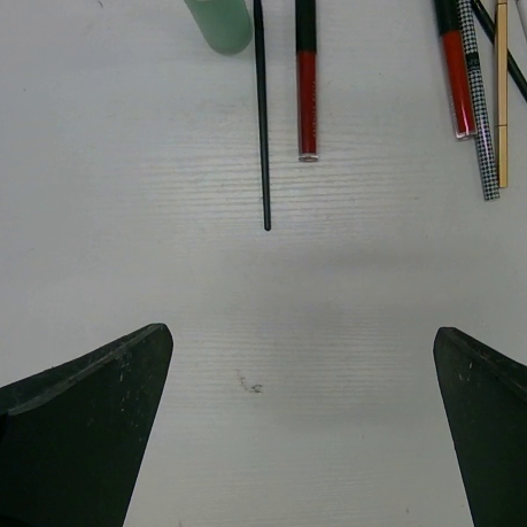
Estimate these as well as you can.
Q1. How far forward must the end effector still travel before its fingertips come level with the green bottle seen at (x=223, y=20)? Roughly is fine.
A1. roughly 0.18 meters

Q2. Determine if the end effector, advanced 0.1 meters along its pointing direction, would still be short of the thin black pencil seen at (x=519, y=75). Answer yes or no.
A2. yes

Q3. how far left-right is the thin black pencil seen at (x=519, y=75) relative to the hand
Roughly is fine.
A3. 0.13 meters to the right

Q4. Exercise: find the lateral displacement from the fingertips to the green bottle seen at (x=223, y=20). Roughly is fine.
A4. 0.05 meters to the left

